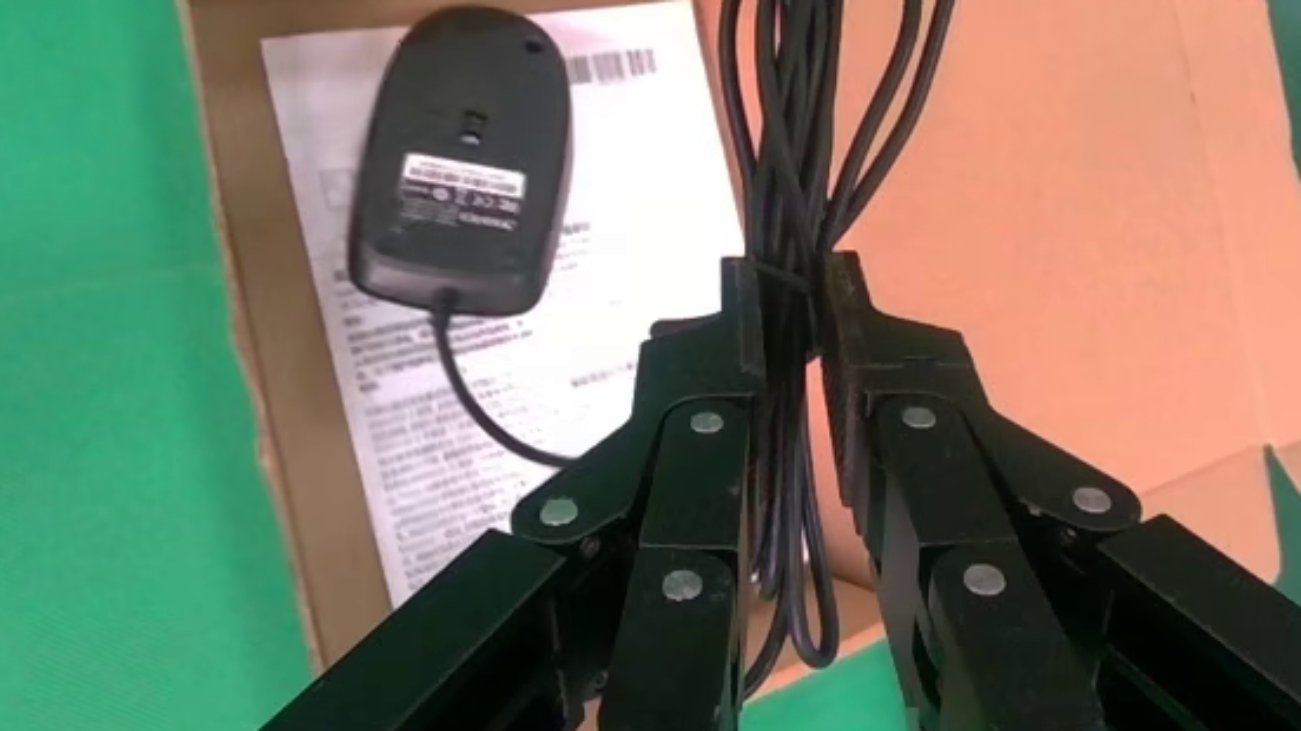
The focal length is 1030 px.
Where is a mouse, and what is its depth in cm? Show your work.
Position in the image: (460, 156)
Endpoints: (435, 320), (497, 10)
Size in the image = √((497 − 435)² + (320 − 10)²) = 316 px
True size ≈ 9.6 cm
Distance from the camera = focal length × true size / size in the image = 1030 × 9.6 / 316 = 31.3 cm
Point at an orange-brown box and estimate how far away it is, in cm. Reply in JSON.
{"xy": [229, 246], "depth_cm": 28.9}
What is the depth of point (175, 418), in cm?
28.3
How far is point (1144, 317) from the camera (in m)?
0.412
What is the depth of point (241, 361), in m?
0.291
